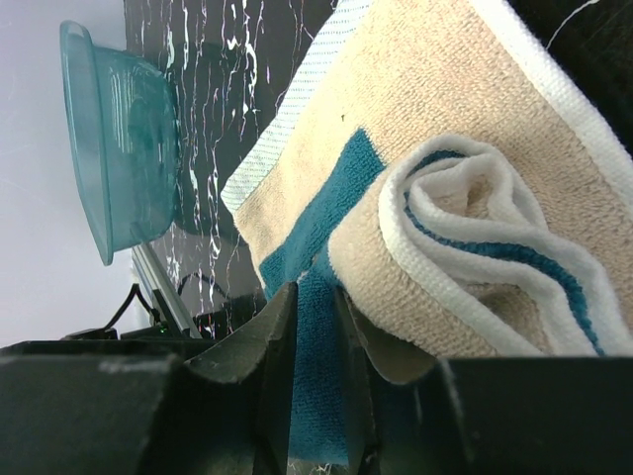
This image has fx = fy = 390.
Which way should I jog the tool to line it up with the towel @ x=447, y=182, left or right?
Right
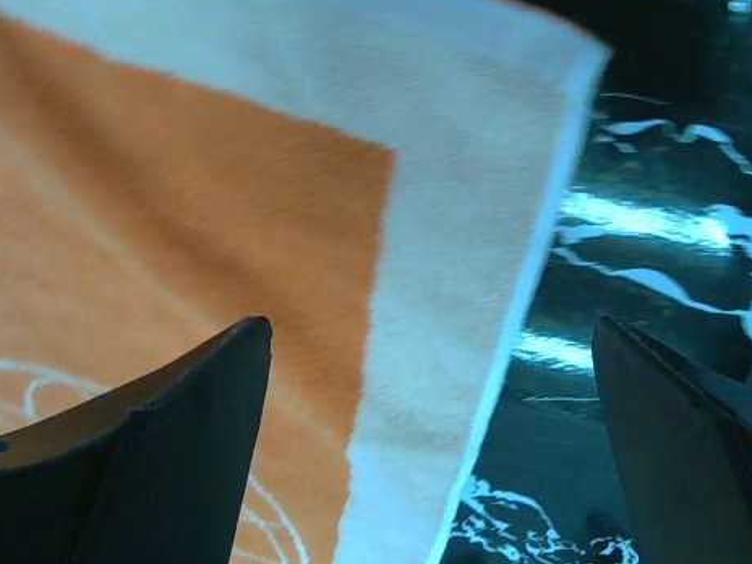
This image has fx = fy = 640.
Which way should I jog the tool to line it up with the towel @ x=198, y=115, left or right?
Left
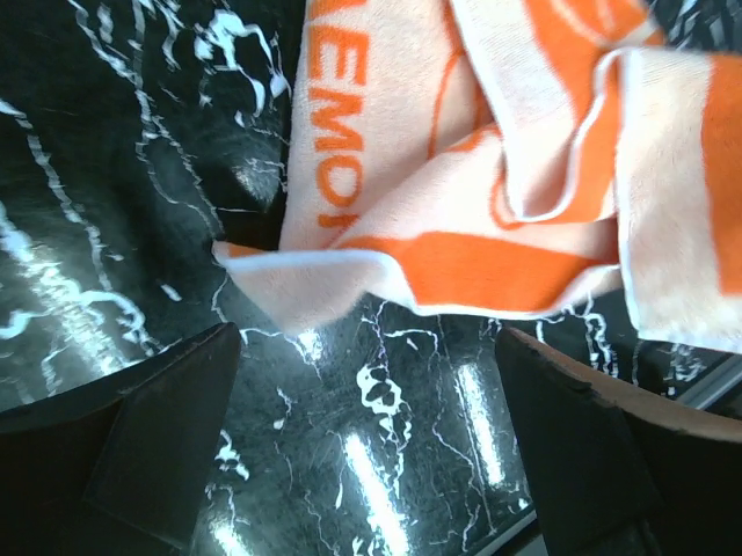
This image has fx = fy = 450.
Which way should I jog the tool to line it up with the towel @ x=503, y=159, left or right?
Right
